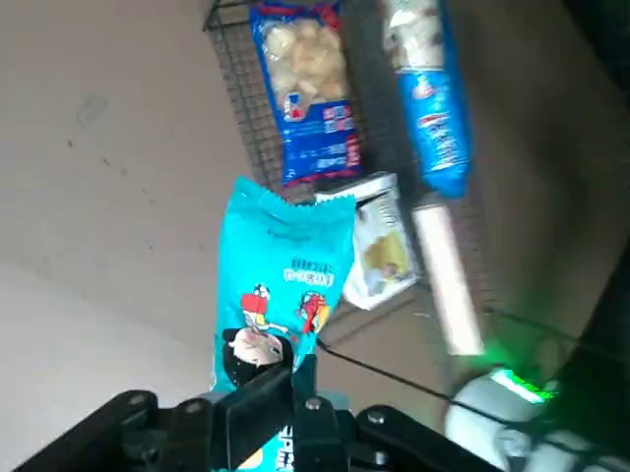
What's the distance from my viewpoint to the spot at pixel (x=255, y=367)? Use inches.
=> 5.6 inches
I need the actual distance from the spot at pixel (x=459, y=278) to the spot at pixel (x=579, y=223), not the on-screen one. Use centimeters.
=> 55.1 centimeters
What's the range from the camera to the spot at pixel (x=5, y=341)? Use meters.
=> 0.383 meters
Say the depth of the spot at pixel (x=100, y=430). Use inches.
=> 3.6 inches
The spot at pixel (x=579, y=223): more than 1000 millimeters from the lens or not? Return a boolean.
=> false
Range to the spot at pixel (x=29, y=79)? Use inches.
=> 14.3 inches
